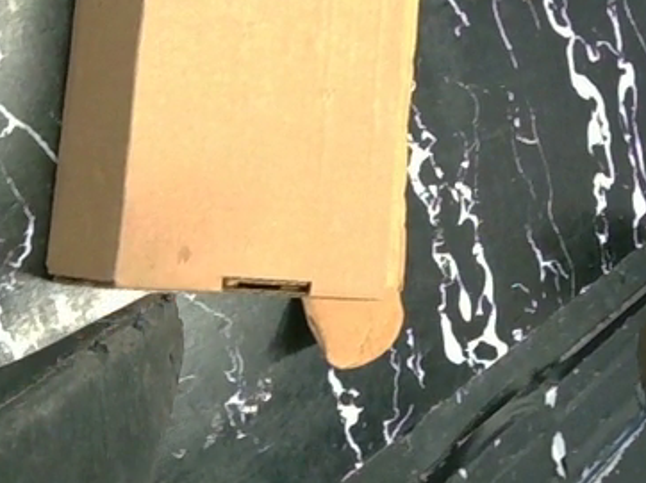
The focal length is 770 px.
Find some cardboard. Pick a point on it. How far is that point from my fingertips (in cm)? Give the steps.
Where the fingertips would meet: at (407, 311), depth: about 14.9 cm
Cardboard: at (231, 175), depth: about 21.8 cm
Ahead = object depth - fingertip depth = 21.8 - 14.9 = 6.9 cm
Right of the fingertips: about -5.1 cm
Down from the fingertips: about -3.0 cm
Total distance = sqrt(ahead^2 + right^2 + down^2) = sqrt(6.9^2 + (-5.1)^2 + (-3.0)^2) = 9.1 cm
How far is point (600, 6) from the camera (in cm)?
44.3
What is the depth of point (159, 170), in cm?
20.3
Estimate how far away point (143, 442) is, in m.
0.13
